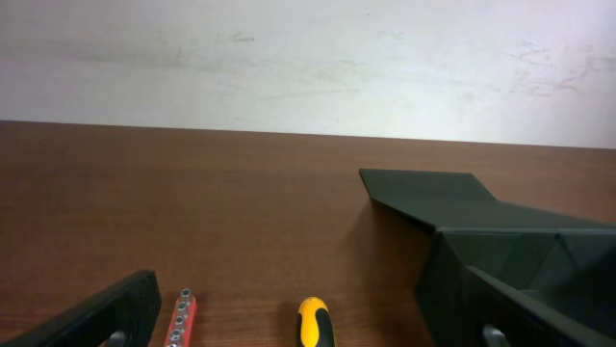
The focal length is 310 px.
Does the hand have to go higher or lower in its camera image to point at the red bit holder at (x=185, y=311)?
down
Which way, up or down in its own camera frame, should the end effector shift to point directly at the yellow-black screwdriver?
down
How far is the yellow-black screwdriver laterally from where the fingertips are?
right by 0.5 centimeters
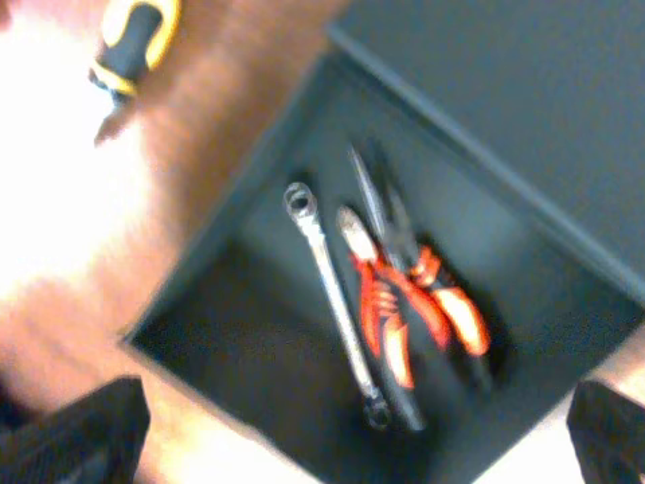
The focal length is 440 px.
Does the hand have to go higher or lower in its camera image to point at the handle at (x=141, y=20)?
up
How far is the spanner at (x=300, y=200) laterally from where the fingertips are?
left by 3.7 centimeters
